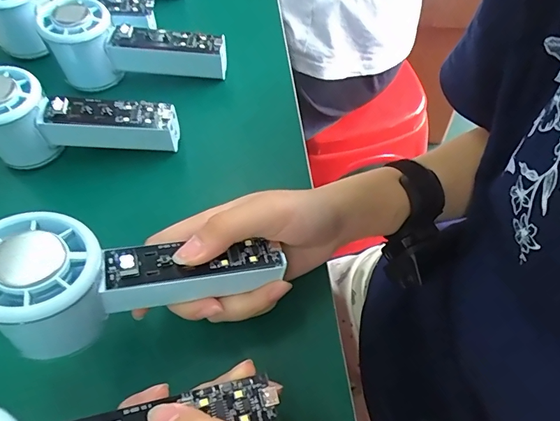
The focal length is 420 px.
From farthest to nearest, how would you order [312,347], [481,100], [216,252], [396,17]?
1. [396,17]
2. [481,100]
3. [312,347]
4. [216,252]

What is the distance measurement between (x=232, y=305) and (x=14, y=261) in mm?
111

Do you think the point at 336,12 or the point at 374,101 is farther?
the point at 374,101

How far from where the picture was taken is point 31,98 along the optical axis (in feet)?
1.052

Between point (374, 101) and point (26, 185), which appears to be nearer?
point (26, 185)

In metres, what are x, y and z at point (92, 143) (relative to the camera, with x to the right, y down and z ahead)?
(-0.150, -0.053, 0.346)

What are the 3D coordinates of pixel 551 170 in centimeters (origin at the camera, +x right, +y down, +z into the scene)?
(14.1, -2.1, 21.1)

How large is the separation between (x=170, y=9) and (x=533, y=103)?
36.7 cm

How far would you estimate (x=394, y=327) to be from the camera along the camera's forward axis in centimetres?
40.2

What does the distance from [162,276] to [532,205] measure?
0.205m

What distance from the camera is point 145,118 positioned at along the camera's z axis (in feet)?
1.093

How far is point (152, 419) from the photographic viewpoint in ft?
0.580

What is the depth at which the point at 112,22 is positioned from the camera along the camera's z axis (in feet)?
1.216

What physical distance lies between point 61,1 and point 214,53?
0.447 ft

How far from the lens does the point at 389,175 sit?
30.4 cm

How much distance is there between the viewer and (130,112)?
0.331 m

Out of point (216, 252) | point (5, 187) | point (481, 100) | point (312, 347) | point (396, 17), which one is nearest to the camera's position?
point (216, 252)

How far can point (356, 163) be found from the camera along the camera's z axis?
2.473 ft

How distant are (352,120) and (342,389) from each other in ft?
1.710

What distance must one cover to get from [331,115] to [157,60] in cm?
35.4

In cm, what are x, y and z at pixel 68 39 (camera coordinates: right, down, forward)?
(-16.8, -13.5, 34.7)

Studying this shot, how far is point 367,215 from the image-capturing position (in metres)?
0.284

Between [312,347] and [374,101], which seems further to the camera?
[374,101]
